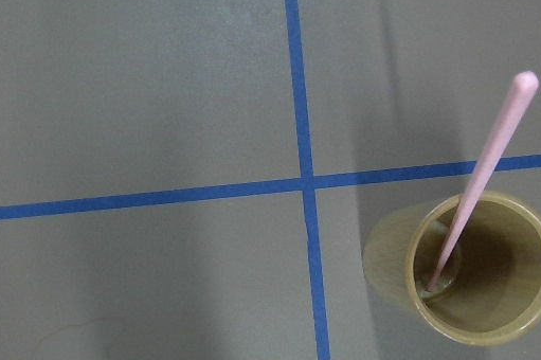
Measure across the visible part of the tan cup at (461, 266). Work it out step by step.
Actual size ≈ 7.9 cm
Edges: (427, 323), (505, 194)
Size in the image = √((505 − 427)² + (323 − 194)²) = 151 px
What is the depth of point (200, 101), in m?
0.381
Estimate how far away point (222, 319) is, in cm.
38.3
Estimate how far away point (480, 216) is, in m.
0.302
